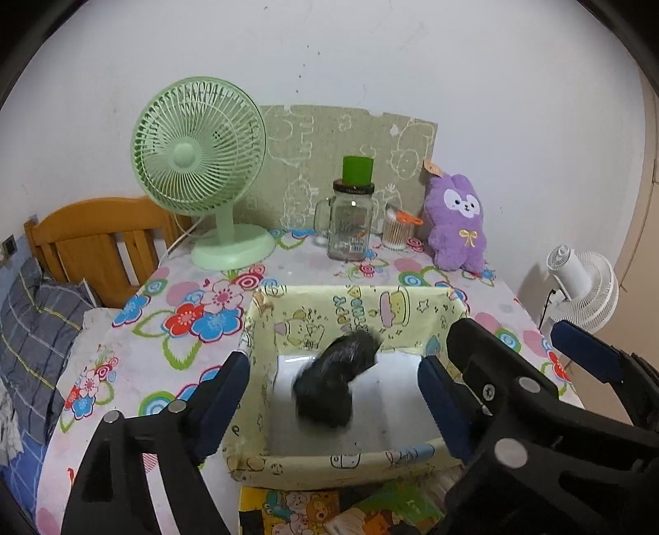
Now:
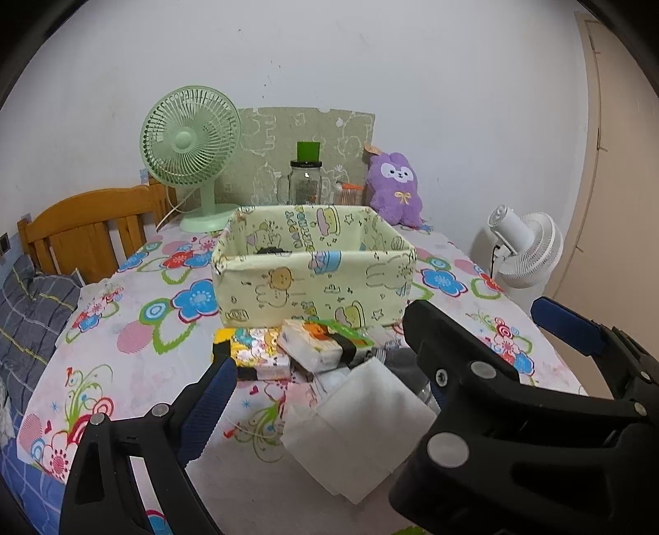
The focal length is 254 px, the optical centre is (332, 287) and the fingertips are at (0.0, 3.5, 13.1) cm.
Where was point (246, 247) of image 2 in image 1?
[273, 339]
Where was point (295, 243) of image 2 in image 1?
[345, 335]
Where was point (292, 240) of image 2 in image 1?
[340, 333]
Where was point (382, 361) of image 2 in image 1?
out of view
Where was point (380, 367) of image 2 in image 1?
out of view
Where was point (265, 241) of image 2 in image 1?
[301, 332]
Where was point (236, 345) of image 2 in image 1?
[269, 518]
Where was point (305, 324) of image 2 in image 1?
[366, 521]
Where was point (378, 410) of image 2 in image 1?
out of view
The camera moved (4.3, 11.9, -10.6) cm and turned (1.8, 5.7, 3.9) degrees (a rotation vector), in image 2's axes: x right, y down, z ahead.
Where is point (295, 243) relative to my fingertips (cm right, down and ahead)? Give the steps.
Match in image 1: (345, 335)
Lens distortion: small
Without the rotation = (345, 335) rotated by (-1.8, -5.7, -3.9) degrees = (323, 343)
Shift in y = 343 - 243 = 100 px
Pixels from centre = 343 - 287 = 56 px
Depth = (focal length * move down - pixels from centre * move ahead) / shift = (254 * 11.9 - 56 * (-10.6)) / 100 = (3022.6 - (-593.6)) / 100 = 3616.2 / 100 = 36.2 cm
Right of the camera ~ -5.2 cm
Down from the camera ~ -6.4 cm
Offset = (right, down, depth) - fingertips = (-5.2, -6.4, 36.2) - (0.0, 3.5, 13.1) = (-5.2, -9.9, 23.1) cm
Between the fingers? no
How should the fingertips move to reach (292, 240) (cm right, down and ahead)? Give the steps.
Match in image 1: (340, 333)
Lens distortion: small
Without the rotation = (340, 333) rotated by (-1.8, -5.7, -3.9) degrees = (318, 342)
Shift in y = 342 - 240 = 102 px
Pixels from centre = 342 - 287 = 55 px
Depth = (focal length * move down - pixels from centre * move ahead) / shift = (254 * 11.9 - 55 * (-10.6)) / 102 = (3022.6 - (-583)) / 102 = 3605.6 / 102 = 35.3 cm
Right of the camera = (x - centre x) * depth / focal length = (292 - 332) * 35.3 / 254 = -5.6 cm
Down from the camera = (y - centre y) * depth / focal length = (240 - 287) * 35.3 / 254 = -6.5 cm
Offset = (right, down, depth) - fingertips = (-5.6, -6.5, 35.3) - (0.0, 3.5, 13.1) = (-5.6, -10.0, 22.2) cm
Between the fingers? no
